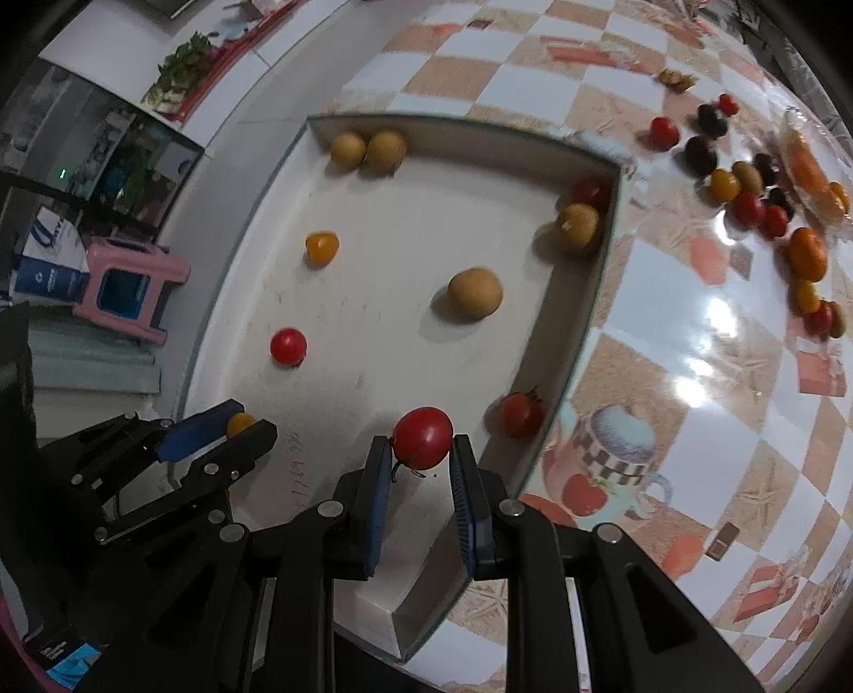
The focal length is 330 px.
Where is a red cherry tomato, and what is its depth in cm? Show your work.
Position in the image: (288, 345)
Edges: (284, 365), (292, 327)
Apparent size = √((292 - 284)² + (365 - 327)²) = 39 px
Real size ≈ 2.2 cm
Distance = focal length · real size / apparent size = 330 · 2.2 / 39 = 18.6 cm
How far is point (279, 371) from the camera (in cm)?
19.7
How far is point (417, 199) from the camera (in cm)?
18.3
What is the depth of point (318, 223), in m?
0.203
